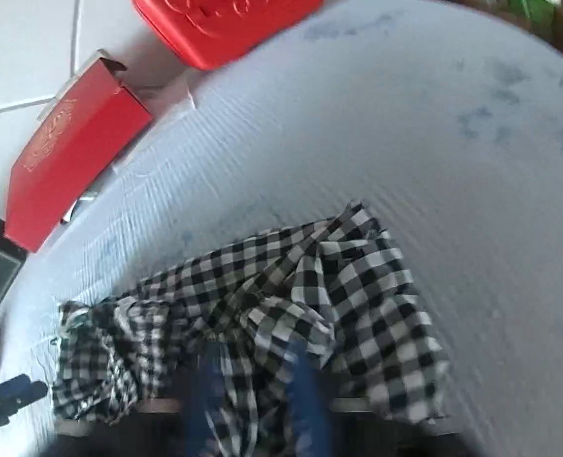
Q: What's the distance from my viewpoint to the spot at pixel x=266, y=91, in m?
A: Close to 0.436 m.
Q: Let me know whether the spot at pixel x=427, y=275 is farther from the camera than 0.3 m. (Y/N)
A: N.
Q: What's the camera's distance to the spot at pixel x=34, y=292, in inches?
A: 19.6 in or so.
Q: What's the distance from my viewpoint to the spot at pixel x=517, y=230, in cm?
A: I'd estimate 19.5 cm.
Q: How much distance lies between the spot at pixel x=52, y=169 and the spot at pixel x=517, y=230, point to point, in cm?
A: My estimate is 65.5 cm.
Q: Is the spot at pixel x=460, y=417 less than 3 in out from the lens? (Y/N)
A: N.
